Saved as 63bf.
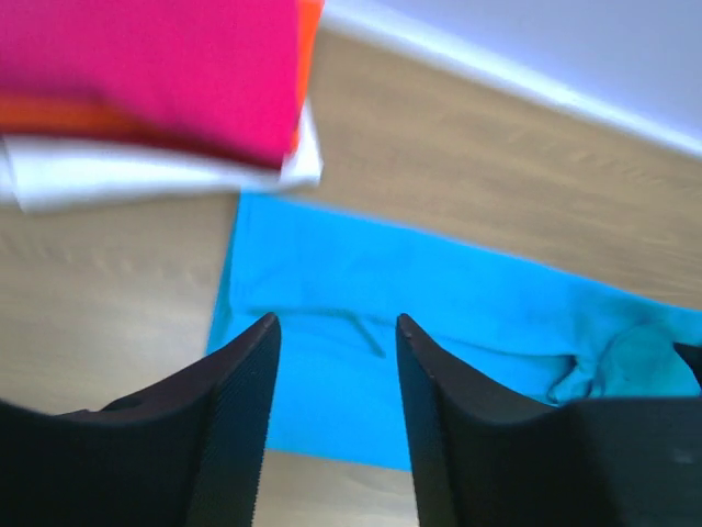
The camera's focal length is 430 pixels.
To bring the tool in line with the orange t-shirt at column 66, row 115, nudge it left.
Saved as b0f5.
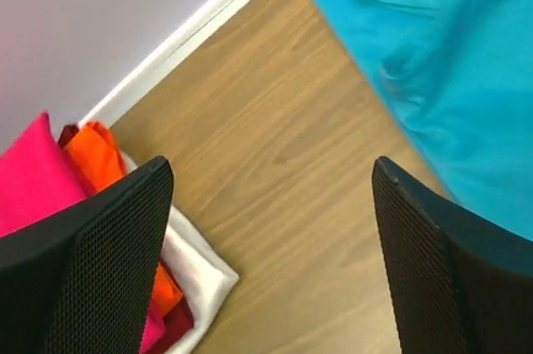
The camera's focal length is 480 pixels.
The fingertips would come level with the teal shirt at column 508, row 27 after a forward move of 152 millimeters.
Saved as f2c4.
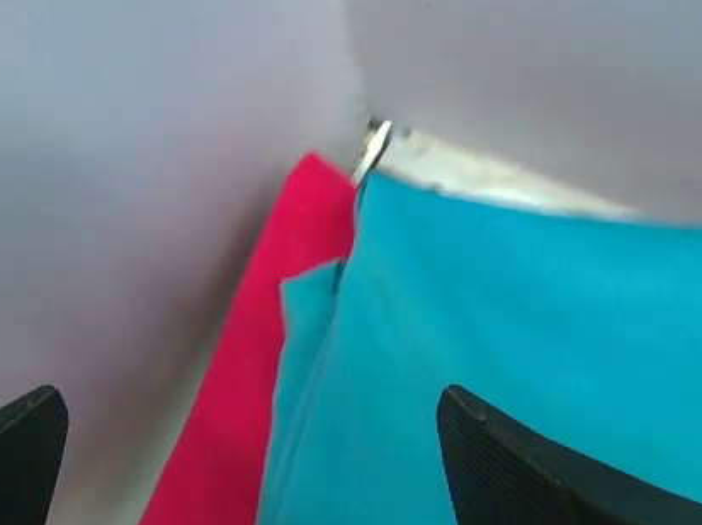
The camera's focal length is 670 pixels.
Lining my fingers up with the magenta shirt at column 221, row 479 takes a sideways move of 12 millimeters to the left.
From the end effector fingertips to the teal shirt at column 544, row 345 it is 120 millimeters.
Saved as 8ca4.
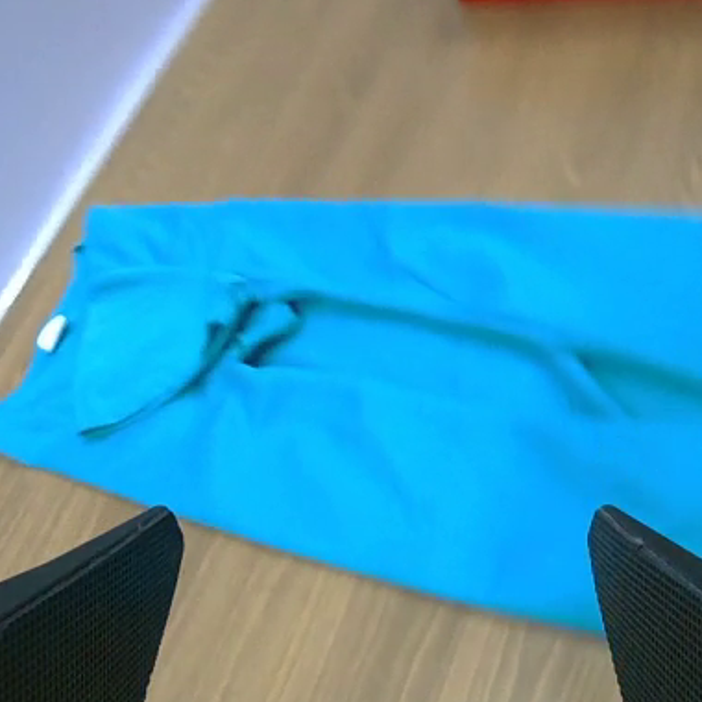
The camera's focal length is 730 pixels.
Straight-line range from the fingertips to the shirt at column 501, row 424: 230 millimeters.
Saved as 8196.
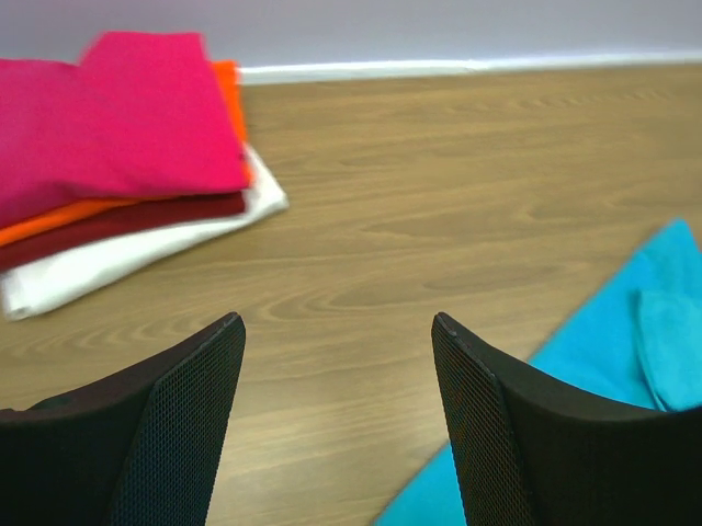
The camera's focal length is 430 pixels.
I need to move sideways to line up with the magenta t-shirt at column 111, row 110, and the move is 206 millimeters to the left.
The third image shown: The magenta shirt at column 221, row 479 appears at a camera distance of 225 millimeters.
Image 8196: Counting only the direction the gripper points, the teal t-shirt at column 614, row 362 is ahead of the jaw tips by 105 millimeters.
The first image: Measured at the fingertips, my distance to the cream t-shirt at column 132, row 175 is 287 millimeters.
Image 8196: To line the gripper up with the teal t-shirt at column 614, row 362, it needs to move 250 millimeters to the right.
